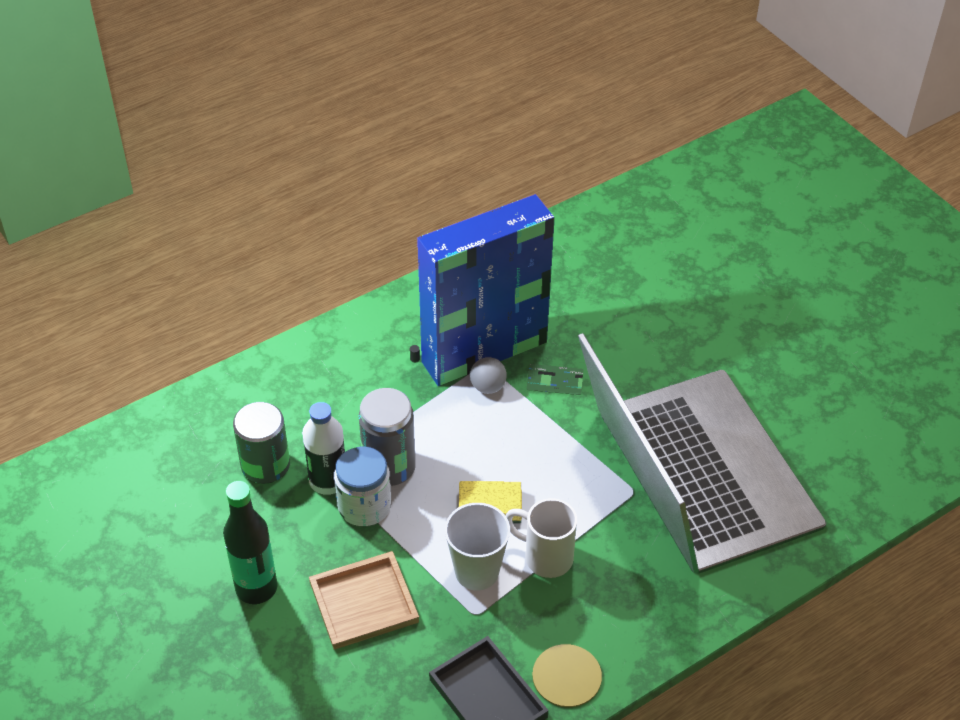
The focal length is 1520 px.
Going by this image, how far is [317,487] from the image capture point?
2.246 meters

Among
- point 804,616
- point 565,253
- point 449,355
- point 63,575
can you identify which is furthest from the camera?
point 804,616

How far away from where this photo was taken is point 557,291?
2.530m

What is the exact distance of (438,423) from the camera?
2343 mm

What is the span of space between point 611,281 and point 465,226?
0.403 meters

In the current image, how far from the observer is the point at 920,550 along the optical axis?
310.2 cm

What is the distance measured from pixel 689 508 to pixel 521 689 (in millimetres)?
384

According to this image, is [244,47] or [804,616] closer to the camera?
[804,616]

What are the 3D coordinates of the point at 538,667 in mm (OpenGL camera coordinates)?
(79, -418, -2068)

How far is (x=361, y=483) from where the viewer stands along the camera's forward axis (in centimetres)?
214.6

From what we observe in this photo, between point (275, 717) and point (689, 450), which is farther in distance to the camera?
point (689, 450)

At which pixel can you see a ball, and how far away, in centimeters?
[488,375], 234.1 centimeters

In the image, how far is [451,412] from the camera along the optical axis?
2.357 m

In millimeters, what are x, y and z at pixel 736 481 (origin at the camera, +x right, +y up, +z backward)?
(381, -181, -2263)

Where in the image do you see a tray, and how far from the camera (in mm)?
[486, 686], 2050 mm

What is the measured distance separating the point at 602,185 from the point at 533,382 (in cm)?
47.5

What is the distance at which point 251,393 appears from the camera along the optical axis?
238.3 centimetres

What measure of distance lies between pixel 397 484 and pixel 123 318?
1.452 metres

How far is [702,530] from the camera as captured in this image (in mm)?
2205
